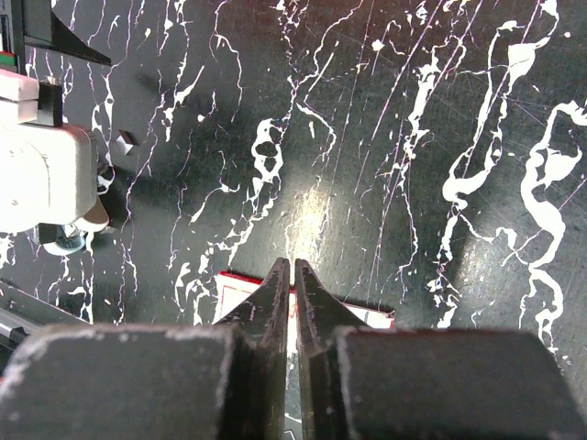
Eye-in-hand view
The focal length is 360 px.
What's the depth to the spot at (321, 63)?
Maybe 23.6 centimeters.
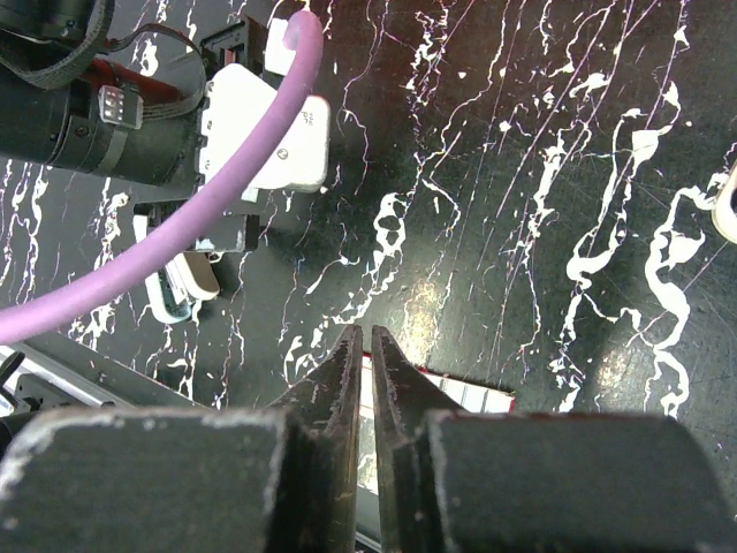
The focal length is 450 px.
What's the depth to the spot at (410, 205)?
Maybe 31.0 centimeters.
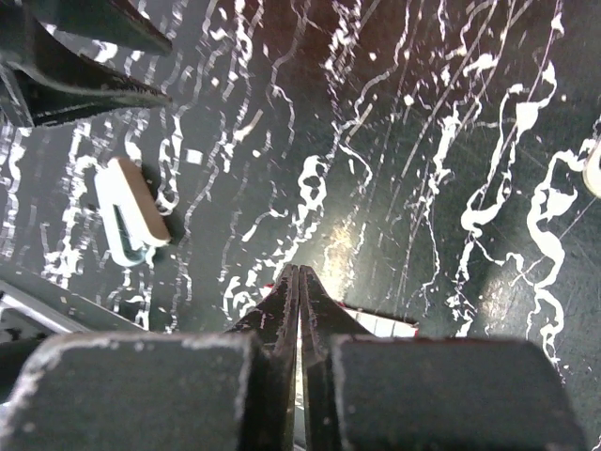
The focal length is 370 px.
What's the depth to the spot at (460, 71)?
Maybe 26.3 centimeters.
